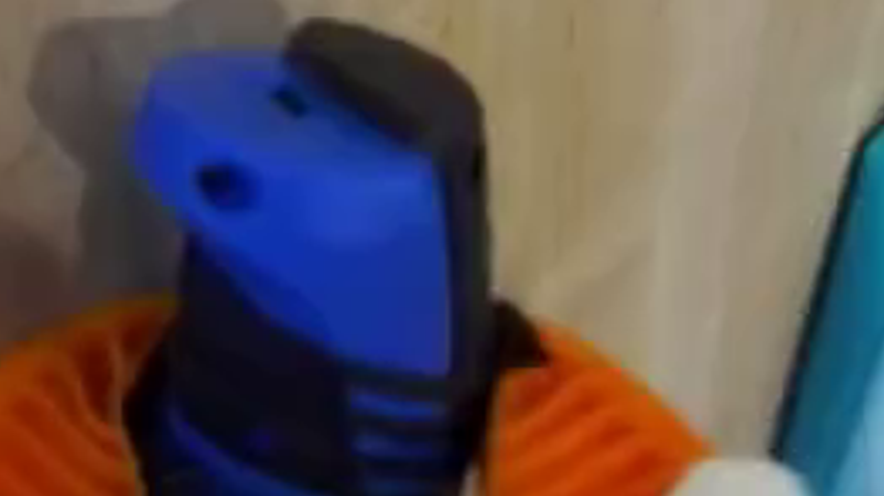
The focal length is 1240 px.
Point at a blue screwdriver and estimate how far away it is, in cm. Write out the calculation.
Position in the image: (305, 268)
Endpoints: (145, 381), (492, 373)
Apparent size = sqrt((492 - 145)^2 + (381 - 373)^2) = 347 px
Actual size ≈ 4.7 cm
Distance = focal length * actual size / apparent size = 1240 * 4.7 / 347 = 16.8 cm
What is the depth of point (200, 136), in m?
0.158
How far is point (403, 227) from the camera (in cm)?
15.3
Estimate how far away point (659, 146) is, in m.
0.285
